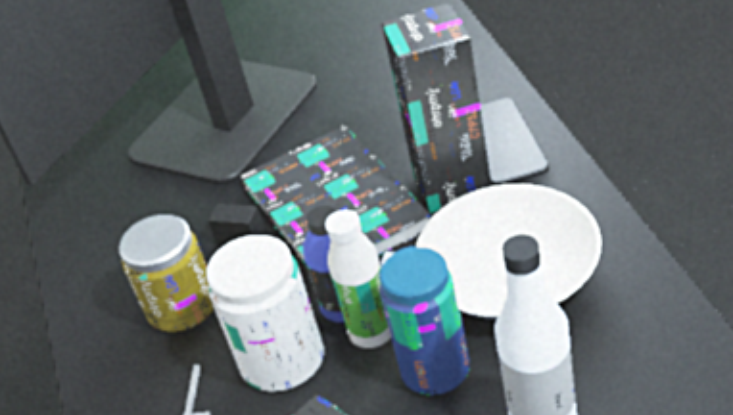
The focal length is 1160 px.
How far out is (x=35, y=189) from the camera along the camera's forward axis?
4.786ft

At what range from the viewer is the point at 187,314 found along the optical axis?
3.964 ft

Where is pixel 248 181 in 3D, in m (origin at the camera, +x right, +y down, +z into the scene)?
(-0.137, -0.030, 1.362)

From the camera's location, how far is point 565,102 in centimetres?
268.4

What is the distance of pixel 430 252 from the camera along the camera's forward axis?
104.1cm

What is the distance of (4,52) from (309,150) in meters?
0.377

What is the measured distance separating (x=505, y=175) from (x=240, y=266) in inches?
14.32

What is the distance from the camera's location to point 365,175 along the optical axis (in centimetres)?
133.0

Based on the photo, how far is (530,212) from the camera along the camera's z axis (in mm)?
1229

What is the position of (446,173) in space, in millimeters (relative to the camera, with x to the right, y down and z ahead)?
(87, -36, 1260)

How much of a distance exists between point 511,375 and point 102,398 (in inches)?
17.46

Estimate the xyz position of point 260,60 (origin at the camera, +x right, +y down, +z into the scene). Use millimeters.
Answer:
(-143, -198, 1580)

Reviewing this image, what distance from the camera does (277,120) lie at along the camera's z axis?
4.777ft

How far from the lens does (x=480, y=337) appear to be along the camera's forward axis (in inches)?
45.00

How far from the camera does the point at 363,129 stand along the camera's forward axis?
1426 mm
